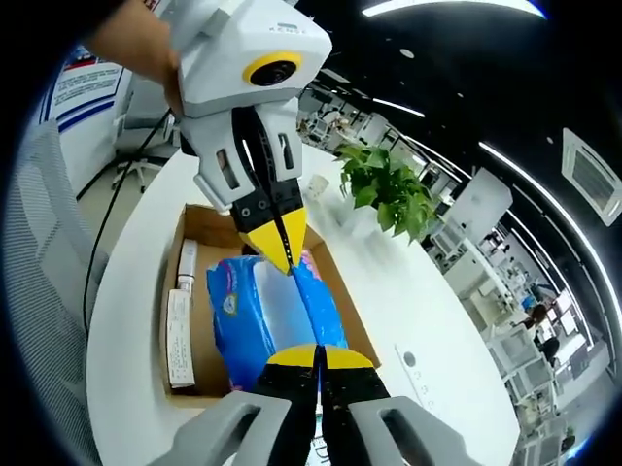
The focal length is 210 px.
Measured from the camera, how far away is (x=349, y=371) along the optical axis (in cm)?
7.7

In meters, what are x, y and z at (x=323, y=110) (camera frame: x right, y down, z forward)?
(0.056, -4.407, 5.422)

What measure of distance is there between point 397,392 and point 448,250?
2956mm

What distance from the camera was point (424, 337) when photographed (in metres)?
0.473

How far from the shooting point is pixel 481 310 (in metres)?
3.097

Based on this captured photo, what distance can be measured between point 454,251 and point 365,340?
116.67 inches

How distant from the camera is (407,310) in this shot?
526mm

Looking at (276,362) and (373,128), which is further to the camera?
(373,128)

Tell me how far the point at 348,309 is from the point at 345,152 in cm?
46.8

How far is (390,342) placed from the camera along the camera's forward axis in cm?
40.5

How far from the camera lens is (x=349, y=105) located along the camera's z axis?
17.583 ft

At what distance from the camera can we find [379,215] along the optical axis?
0.538 meters

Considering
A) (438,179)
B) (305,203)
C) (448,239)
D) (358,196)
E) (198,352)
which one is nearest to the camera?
(198,352)

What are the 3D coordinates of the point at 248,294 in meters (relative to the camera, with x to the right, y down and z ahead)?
(-0.051, 0.032, 0.134)

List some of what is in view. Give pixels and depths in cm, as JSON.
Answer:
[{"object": "pack", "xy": [254, 326], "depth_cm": 12.6}, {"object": "box", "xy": [199, 373], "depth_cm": 19.4}, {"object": "table", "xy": [418, 301], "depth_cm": 59.3}, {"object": "potted plant", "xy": [389, 191], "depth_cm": 55.6}]

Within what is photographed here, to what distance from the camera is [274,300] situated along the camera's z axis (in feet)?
0.457

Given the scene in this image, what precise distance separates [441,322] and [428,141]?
245.59 inches

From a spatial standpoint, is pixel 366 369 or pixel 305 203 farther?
pixel 305 203
